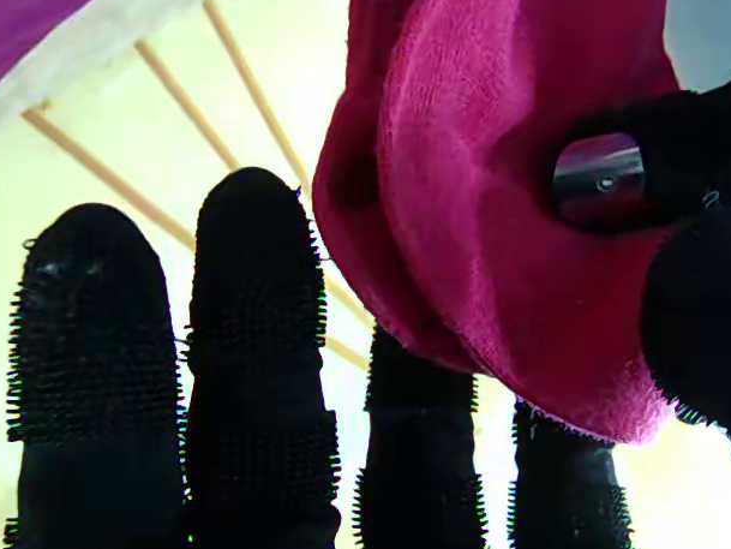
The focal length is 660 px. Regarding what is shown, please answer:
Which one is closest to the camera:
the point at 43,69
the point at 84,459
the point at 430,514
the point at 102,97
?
the point at 84,459

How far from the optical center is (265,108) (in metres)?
0.582

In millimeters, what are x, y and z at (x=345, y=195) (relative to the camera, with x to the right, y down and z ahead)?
(-3, -11, 98)

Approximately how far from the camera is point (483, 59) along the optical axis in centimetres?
10.5

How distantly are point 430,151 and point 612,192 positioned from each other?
0.032 meters

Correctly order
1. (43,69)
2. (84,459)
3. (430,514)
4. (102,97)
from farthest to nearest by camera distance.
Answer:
(102,97), (43,69), (430,514), (84,459)

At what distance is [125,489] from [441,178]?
6.1cm

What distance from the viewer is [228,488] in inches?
3.47

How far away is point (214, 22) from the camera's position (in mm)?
567

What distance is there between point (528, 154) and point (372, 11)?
1.36 inches

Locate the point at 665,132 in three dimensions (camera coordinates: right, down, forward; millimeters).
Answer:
(47, -22, 102)

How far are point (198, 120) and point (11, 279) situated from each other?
0.188 m

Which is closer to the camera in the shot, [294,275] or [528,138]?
[294,275]

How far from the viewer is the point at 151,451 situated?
0.085m

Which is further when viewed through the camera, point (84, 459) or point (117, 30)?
point (117, 30)

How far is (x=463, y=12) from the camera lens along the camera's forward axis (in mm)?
97

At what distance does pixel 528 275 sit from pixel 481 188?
0.63 inches

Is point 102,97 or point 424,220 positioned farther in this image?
point 102,97

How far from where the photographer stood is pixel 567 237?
111 mm

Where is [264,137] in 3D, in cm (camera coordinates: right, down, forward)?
(-8.3, -11.5, 58.1)

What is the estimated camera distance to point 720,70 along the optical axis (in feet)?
2.494

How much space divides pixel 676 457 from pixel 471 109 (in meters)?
0.685

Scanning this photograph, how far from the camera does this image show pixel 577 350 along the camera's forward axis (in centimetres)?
10.4
